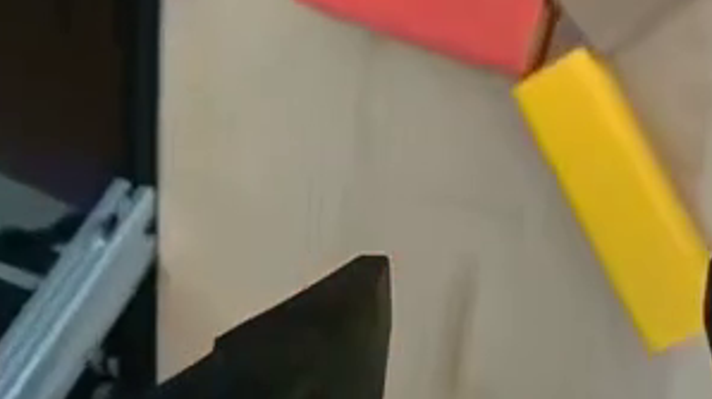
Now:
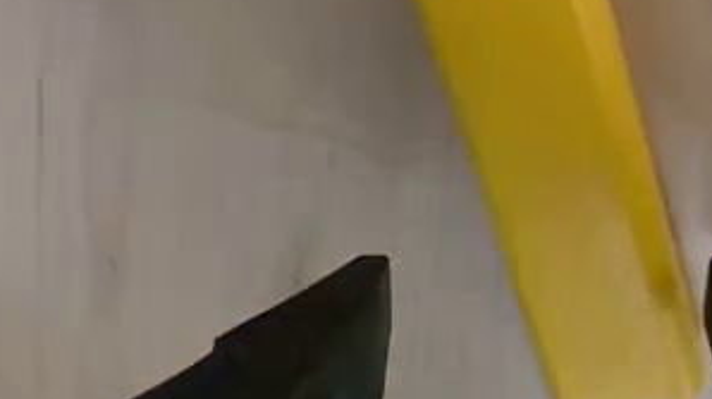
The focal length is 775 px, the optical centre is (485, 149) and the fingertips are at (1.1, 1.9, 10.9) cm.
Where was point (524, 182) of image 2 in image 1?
[603, 214]
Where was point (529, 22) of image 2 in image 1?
[580, 119]
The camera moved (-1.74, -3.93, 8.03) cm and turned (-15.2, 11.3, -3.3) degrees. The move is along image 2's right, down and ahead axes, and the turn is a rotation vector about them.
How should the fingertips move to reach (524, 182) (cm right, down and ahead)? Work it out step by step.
Match in image 1: (603, 214)
Lens distortion: small
Corrected for the turn = (603, 214) rotated by (15.2, -11.3, 3.3) degrees = (451, 9)
Shift in y = 9 - 182 = -173 px
Pixels from centre = 9 - 149 = -140 px
Depth = (focal length · move down - pixels from centre · move ahead) / shift = (775 · (-3.93) - (-140) · 8.03) / (-173) = (-3045.75 - (-1124.2)) / (-173) = -1921.55 / (-173) = 11.1 cm
Right of the camera = (x - centre x) · depth / focal length = (524 - 485) · 11.1 / 775 = 0.6 cm
Down from the camera = (y - centre y) · depth / focal length = (182 - 149) · 11.1 / 775 = 0.5 cm
From the fingertips = (right, down, depth) - fingertips = (0.6, 0.5, 11.1) - (1.1, 1.9, 10.9) = (-0.5, -1.4, 0.2) cm
Is that point where the fingertips would close? maybe
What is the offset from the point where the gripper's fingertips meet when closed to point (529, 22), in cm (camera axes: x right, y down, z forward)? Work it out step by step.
Match in image 1: (580, 119)
Lens distortion: small
Corrected for the turn = (580, 119) rotated by (15.2, -11.3, 3.3) degrees = (434, -93)
Shift in y = -93 - 22 = -115 px
Pixels from centre = -93 - 149 = -242 px
Depth = (focal length · move down - pixels from centre · move ahead) / shift = (775 · (-3.93) - (-242) · 8.03) / (-115) = (-3045.75 - (-1943.26)) / (-115) = -1102.49 / (-115) = 9.6 cm
Right of the camera = (x - centre x) · depth / focal length = (529 - 485) · 9.6 / 775 = 0.5 cm
Down from the camera = (y - centre y) · depth / focal length = (22 - 149) · 9.6 / 775 = -1.6 cm
From the fingertips = (right, down, depth) - fingertips = (0.5, -1.6, 9.6) - (1.1, 1.9, 10.9) = (-0.6, -3.5, -1.3) cm
Is that point where the fingertips would close? no
